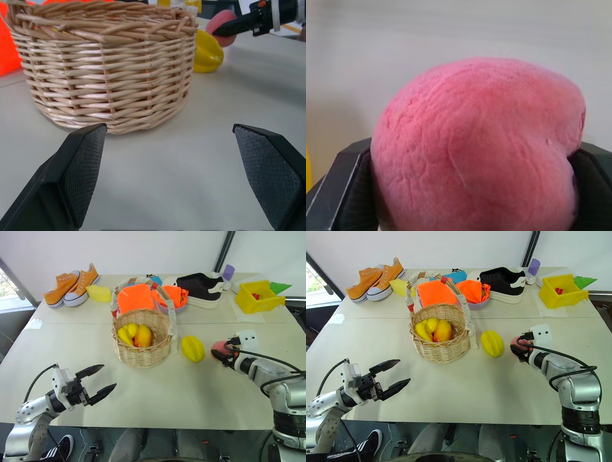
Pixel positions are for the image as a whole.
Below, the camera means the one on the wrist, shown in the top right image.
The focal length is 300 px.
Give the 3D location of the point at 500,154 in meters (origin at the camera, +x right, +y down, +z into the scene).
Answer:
(0.009, 0.009, 0.065)

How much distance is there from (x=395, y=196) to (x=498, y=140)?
2.8 cm

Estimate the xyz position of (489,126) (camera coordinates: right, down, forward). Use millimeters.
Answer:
(7, 2, 67)

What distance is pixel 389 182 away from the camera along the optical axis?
0.227 ft

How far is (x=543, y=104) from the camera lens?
75 mm

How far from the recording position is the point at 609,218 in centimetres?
6.6

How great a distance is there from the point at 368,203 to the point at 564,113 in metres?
0.055

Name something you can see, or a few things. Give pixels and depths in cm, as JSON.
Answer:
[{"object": "peach", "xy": [476, 167], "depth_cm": 6.4}]

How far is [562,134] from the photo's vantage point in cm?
7.7

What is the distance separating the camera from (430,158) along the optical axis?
6.5 cm

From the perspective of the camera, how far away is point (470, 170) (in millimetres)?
63

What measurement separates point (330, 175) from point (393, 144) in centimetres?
1.7

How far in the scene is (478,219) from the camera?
0.206 ft

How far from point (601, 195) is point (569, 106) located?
0.076 feet

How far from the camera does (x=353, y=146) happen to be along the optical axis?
0.080m
